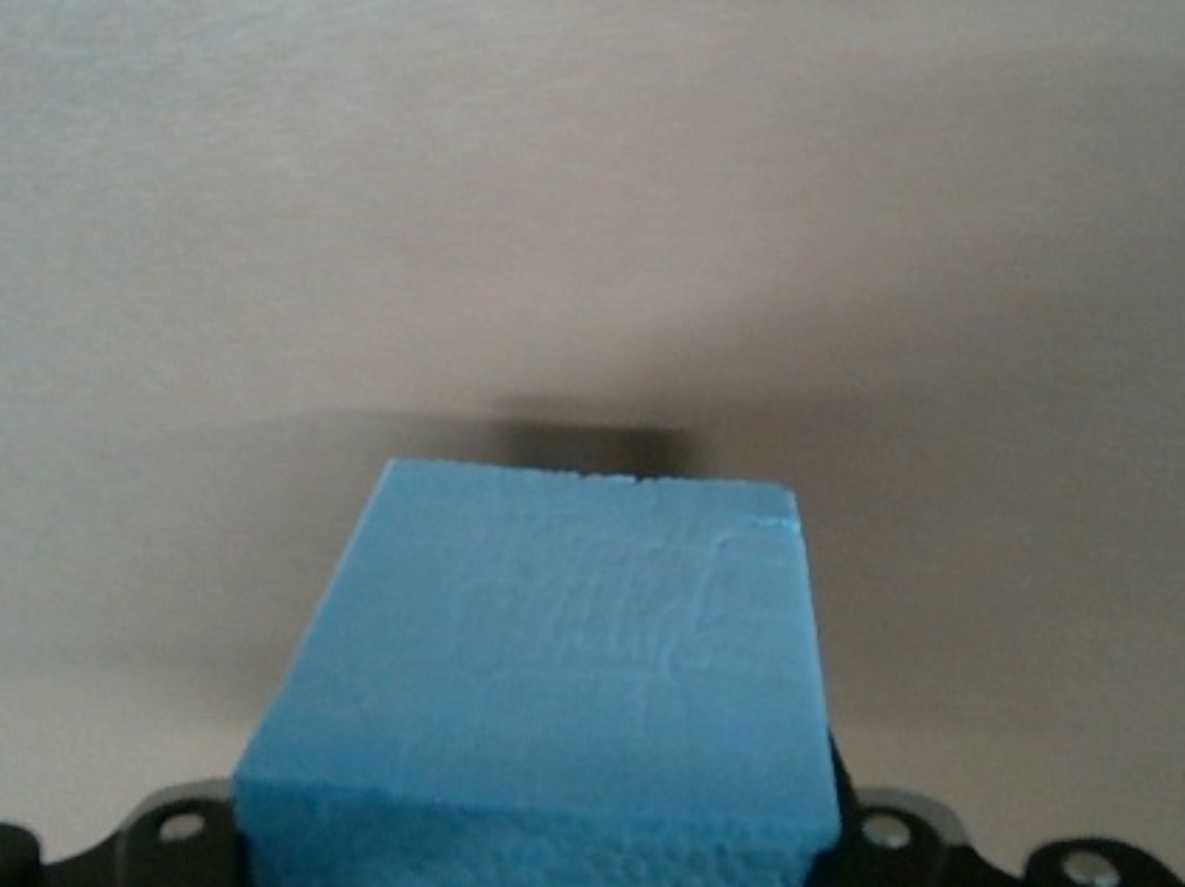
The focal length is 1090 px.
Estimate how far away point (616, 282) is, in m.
0.167
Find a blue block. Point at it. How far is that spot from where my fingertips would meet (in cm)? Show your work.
Where the fingertips would meet: at (566, 768), depth ≈ 16.4 cm
Blue block: at (534, 787), depth ≈ 10.6 cm
Ahead = object depth − fingertip depth = 10.6 − 16.4 = -5.8 cm
Right of the fingertips ≈ 0.1 cm
Down from the fingertips ≈ -2.0 cm
Straight-line distance = √(ahead² + right² + down²) = √((-5.8)² + 0.1² + (-2.0)²) = 6.1 cm
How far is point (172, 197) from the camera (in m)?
0.167
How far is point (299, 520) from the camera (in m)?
0.188
